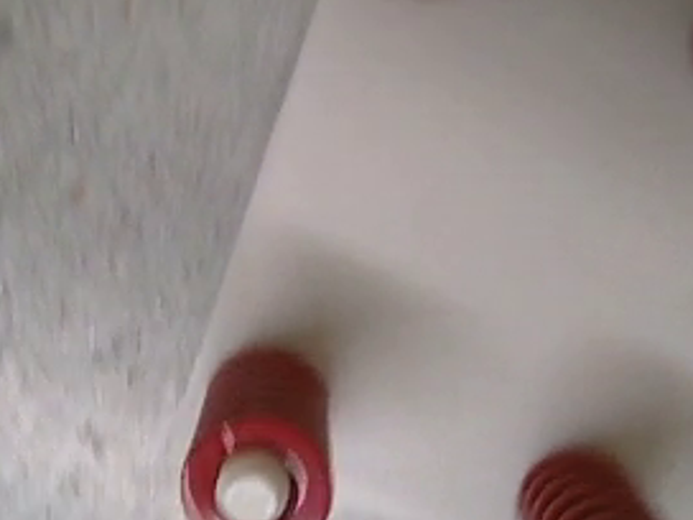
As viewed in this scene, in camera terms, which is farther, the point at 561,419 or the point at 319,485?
the point at 561,419

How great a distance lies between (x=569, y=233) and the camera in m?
0.243

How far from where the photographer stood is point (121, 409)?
26.0 centimetres

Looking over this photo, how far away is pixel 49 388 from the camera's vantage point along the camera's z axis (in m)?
0.258

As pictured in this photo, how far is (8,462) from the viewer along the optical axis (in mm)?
262

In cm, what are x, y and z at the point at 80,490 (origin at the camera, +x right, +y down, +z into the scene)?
(-7.1, 6.1, 26.3)

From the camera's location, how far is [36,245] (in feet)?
0.826

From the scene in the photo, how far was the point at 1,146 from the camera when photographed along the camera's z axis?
0.247m

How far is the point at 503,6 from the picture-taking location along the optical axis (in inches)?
9.65

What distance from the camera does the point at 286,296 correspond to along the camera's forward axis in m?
0.242

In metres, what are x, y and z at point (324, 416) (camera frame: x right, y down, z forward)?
(-0.005, 0.035, 0.224)

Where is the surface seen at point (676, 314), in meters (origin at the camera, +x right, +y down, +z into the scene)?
(0.080, 0.013, 0.247)

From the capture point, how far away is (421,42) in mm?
241

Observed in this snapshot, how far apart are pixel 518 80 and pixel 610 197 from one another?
3.6cm

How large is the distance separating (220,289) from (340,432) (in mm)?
46

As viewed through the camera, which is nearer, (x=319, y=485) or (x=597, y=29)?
(x=319, y=485)

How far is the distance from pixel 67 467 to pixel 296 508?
9.6 centimetres

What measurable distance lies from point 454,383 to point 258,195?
0.218 feet

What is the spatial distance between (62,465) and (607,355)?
0.469ft

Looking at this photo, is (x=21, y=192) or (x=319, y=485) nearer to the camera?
(x=319, y=485)
